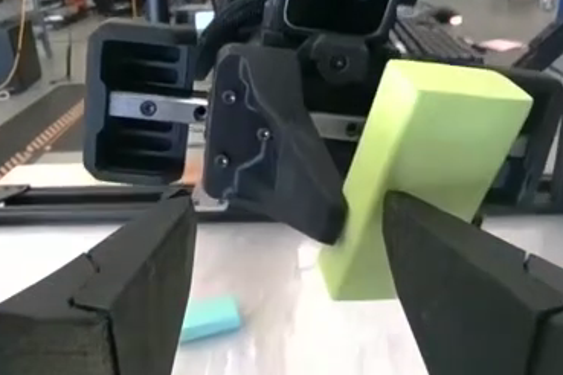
- left/right shift for the block: 3 cm right
